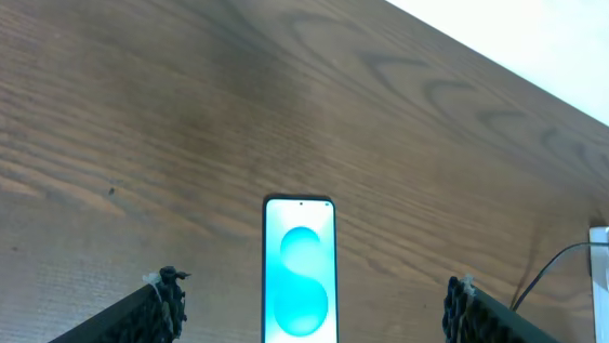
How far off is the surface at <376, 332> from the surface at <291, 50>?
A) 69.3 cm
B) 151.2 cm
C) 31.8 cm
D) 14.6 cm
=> C
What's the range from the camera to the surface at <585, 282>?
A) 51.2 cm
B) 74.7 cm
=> A
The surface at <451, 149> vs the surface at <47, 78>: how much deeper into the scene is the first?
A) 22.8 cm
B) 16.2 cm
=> B
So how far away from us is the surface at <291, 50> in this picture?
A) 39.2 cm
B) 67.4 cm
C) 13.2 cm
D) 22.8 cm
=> A
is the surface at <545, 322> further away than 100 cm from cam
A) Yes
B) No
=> B
